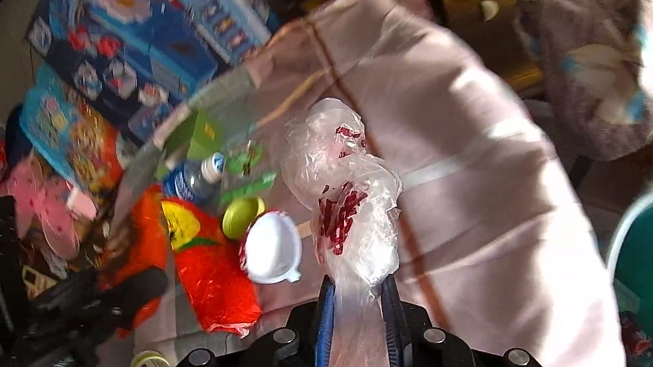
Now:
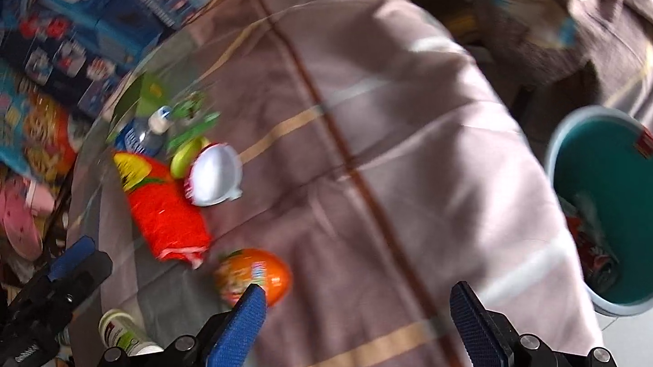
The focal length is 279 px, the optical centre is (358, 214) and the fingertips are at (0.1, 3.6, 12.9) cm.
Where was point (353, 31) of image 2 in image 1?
[426, 102]
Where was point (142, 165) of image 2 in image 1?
[191, 219]
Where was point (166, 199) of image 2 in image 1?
[216, 265]
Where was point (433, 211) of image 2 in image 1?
[498, 328]
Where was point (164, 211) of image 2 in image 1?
[213, 281]
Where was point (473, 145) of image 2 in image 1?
[549, 263]
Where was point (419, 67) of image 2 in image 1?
[498, 156]
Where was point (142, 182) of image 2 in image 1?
[191, 242]
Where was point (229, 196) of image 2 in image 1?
[286, 277]
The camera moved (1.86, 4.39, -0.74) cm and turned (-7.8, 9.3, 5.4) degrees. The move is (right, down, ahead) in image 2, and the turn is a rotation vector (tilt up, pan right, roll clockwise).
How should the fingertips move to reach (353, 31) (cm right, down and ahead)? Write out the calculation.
Match in image 1: (426, 102)
Lens distortion: too large to triangulate
Depth by eye ≈ 24.0 cm
Right of the camera ≈ -0.5 cm
Down from the camera ≈ -18.6 cm
From the fingertips = (right, down, depth) - fingertips = (-0.5, -18.6, 24.0) - (0.1, 3.6, 12.9) = (-0.6, -22.2, 11.1) cm
Would closing now pinch that exact spot? no
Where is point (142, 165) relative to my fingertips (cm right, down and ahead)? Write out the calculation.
Match in image 1: (191, 219)
Lens distortion: too large to triangulate
Depth by eye ≈ 22.4 cm
Right of the camera ≈ -22.6 cm
Down from the camera ≈ -5.1 cm
From the fingertips = (right, down, depth) - fingertips = (-22.6, -5.1, 22.4) - (0.1, 3.6, 12.9) = (-22.7, -8.7, 9.5) cm
Would closing now pinch that exact spot? no
